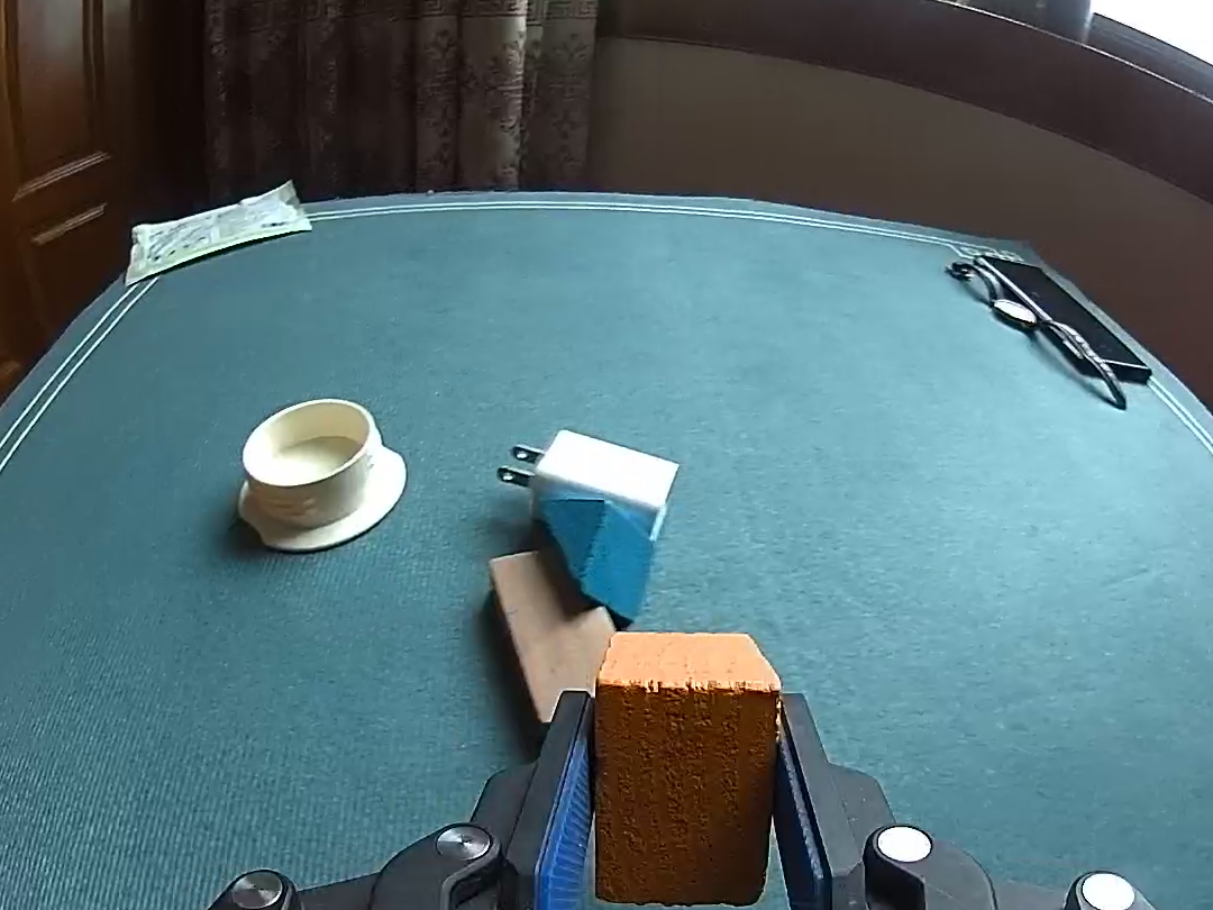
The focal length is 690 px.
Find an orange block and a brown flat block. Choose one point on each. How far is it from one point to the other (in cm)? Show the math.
Orange block: at (683, 771), depth ≈ 10.3 cm
Brown flat block: at (543, 630), depth ≈ 18.6 cm
Gap in the image plane ≈ 3.9 cm
Depth gap = 18.6 − 10.3 = 8.3 cm
Straight-line distance = √(gap in the image plane² + depth gap²) = √(3.9² + 8.3²) = 9.2 cm
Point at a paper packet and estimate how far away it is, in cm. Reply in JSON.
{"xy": [217, 243], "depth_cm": 38.1}
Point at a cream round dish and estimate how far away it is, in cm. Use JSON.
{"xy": [318, 490], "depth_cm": 20.5}
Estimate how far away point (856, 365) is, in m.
0.342
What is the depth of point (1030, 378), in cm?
36.8
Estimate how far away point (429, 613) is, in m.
0.201
